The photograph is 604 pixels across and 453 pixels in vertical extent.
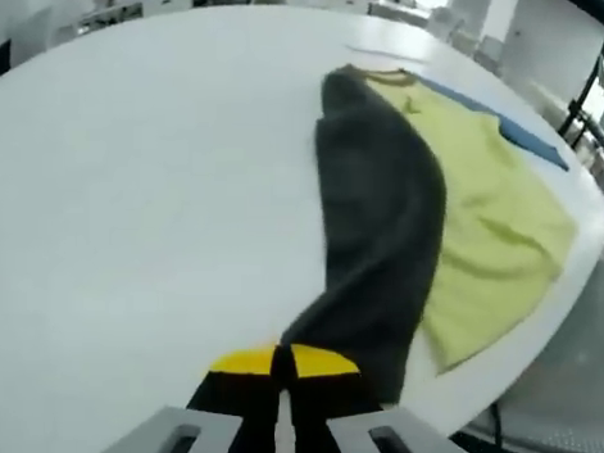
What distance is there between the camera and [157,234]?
16.4 cm

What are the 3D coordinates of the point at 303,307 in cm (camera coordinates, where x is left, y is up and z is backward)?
(-0.1, -4.6, -15.2)

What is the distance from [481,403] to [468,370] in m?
0.03

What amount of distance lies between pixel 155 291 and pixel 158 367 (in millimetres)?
46

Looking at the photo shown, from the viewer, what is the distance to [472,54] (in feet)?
8.58

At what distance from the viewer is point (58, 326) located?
11.1 centimetres

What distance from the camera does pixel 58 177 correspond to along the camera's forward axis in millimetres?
179

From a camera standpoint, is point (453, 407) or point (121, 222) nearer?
point (453, 407)

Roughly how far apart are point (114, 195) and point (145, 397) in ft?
0.50

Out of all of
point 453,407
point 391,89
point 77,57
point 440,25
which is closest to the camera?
point 453,407

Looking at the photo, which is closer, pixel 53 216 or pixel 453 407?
pixel 453 407

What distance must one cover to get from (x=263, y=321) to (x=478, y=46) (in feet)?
13.85

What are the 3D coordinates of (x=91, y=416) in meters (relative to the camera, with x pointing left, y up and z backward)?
(0.113, -0.106, -0.087)

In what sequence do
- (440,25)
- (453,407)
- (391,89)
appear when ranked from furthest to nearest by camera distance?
(440,25) → (391,89) → (453,407)

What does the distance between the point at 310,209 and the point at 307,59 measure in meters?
0.33

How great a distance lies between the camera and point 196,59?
1.163 feet

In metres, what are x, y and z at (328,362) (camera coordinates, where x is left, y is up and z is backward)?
(-0.011, -0.050, -0.091)

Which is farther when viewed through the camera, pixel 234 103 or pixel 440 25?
pixel 440 25

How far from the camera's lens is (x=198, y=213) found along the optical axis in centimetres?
17.9

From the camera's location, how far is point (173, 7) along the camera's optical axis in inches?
56.20

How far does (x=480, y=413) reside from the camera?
119 mm

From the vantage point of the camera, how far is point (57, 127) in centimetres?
22.4

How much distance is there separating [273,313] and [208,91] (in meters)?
0.27
